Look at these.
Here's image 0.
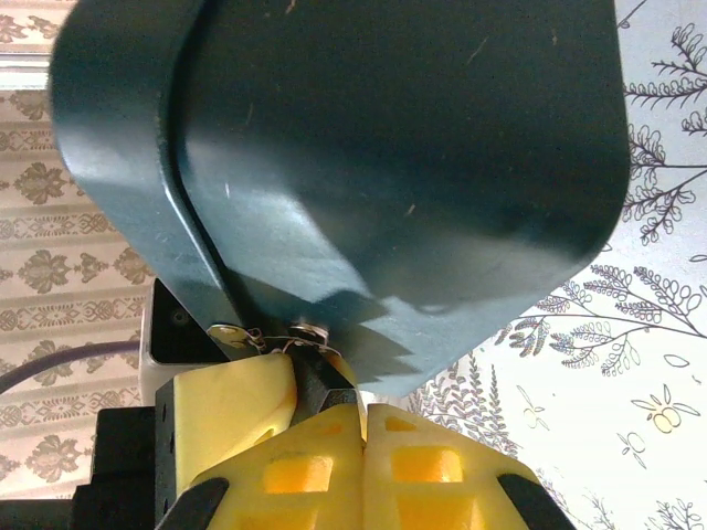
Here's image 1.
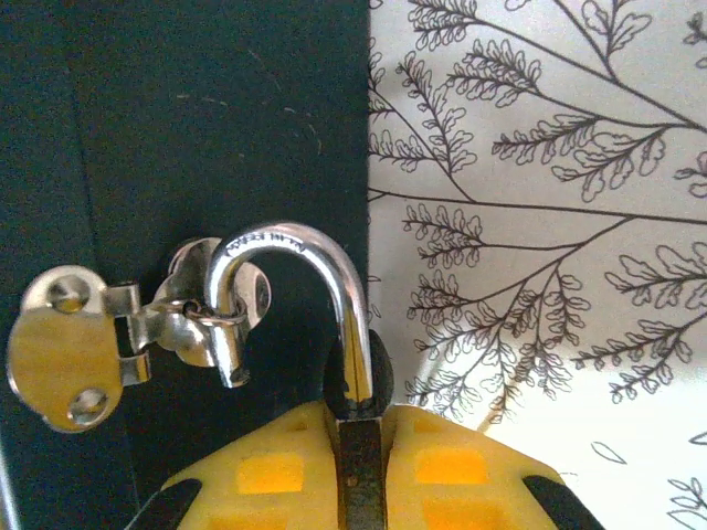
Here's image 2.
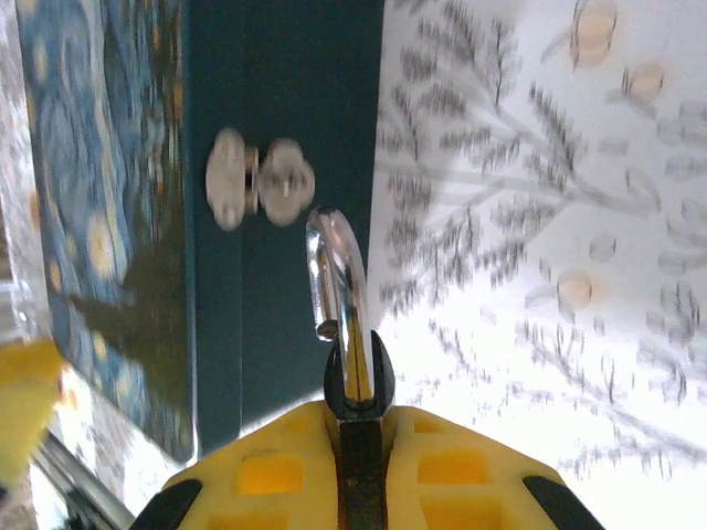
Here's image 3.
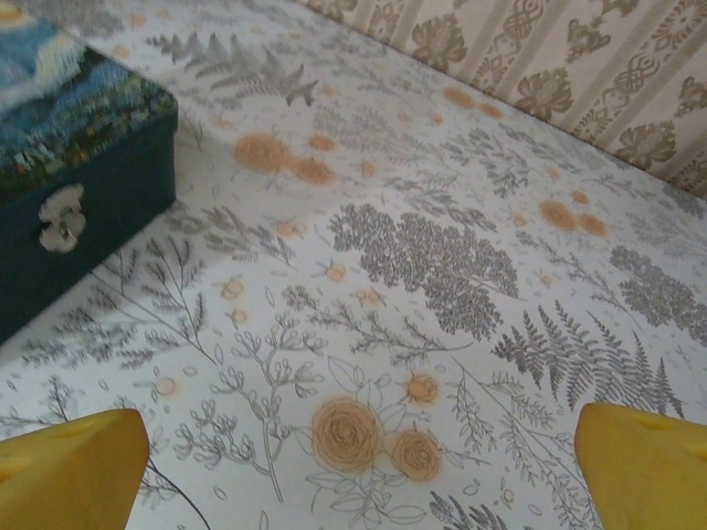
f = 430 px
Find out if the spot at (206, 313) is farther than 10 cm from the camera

Yes

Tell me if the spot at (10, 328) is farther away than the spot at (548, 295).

No

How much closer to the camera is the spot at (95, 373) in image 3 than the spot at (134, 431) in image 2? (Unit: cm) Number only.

14.1

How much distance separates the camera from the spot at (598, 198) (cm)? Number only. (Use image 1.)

7.0

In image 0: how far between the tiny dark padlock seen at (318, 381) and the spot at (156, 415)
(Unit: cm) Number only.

7.1

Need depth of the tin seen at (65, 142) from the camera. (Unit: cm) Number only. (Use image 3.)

19.3

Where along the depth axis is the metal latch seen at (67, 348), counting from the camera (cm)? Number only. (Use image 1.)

6.0

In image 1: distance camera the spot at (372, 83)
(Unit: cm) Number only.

9.4

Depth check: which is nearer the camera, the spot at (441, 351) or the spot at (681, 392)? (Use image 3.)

spot at (441, 351)

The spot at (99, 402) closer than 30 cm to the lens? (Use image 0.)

No

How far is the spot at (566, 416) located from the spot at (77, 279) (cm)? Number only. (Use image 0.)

73.6

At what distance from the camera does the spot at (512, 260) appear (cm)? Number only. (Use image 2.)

13.2

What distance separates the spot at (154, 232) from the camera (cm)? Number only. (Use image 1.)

6.6

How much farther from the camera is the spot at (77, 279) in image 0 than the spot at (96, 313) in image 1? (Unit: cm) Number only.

61.5

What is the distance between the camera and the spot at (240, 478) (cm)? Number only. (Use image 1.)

6.8

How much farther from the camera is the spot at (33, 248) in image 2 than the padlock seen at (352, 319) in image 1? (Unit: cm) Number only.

39.6

